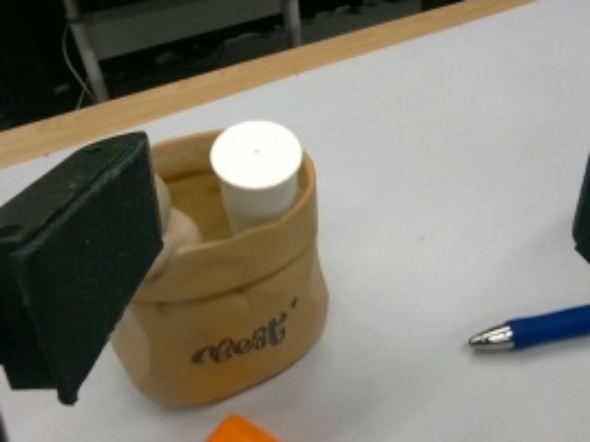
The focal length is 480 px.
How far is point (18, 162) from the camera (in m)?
0.353
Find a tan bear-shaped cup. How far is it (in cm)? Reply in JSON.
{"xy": [224, 317], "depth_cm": 15.3}
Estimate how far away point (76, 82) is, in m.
1.674
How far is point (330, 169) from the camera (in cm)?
30.4
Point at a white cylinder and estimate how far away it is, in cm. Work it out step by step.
Position in the image: (257, 153)
Endpoints: (247, 123), (274, 216)
Apparent span = √((274 − 247)² + (216 − 123)²) = 97 px
Actual span ≈ 3.0 cm
Distance from the camera = focal length × actual span / apparent span = 480 × 3.0 / 97 = 14.8 cm
